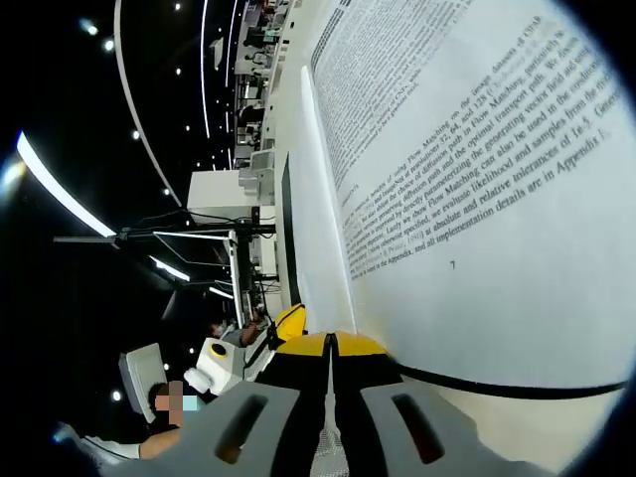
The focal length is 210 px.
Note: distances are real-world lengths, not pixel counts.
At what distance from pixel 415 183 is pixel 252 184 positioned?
4059mm

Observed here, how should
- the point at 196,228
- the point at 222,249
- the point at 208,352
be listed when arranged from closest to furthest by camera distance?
the point at 208,352, the point at 196,228, the point at 222,249

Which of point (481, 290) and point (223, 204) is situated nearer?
point (481, 290)

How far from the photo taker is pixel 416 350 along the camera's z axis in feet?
0.208

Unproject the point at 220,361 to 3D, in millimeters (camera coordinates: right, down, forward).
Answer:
(-137, 153, 214)

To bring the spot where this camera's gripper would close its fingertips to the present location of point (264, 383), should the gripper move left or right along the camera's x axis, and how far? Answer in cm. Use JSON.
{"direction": "left", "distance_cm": 2.8}

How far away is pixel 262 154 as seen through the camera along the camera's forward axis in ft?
9.554

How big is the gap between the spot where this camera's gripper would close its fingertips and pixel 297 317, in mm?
126

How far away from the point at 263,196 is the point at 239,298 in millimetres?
3888

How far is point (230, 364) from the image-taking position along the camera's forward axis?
220 millimetres

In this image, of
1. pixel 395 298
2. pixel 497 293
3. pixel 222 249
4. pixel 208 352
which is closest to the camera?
pixel 497 293

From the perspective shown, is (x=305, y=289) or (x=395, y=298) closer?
(x=395, y=298)

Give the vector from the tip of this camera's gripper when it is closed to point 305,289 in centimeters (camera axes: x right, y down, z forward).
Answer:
(-2.9, -0.7, 11.8)

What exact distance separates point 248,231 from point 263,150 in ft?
8.856

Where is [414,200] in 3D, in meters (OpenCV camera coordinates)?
(0.028, -0.013, 0.060)

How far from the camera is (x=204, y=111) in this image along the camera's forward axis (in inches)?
151.11

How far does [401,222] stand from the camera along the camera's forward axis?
2.69 inches

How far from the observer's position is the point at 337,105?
0.112 metres

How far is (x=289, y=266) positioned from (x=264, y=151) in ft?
9.828

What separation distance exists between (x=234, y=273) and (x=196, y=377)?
0.334m

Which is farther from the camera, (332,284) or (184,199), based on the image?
(184,199)

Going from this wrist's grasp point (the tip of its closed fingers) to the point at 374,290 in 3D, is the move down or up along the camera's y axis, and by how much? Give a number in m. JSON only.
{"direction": "up", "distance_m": 0.041}

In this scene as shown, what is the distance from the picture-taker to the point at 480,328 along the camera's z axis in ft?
0.125

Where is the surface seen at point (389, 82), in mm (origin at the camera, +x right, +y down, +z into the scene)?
(25, -63, 62)

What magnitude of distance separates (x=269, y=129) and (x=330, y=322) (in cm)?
291.5

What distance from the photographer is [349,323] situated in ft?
0.392

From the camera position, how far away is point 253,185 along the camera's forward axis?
3.724 meters
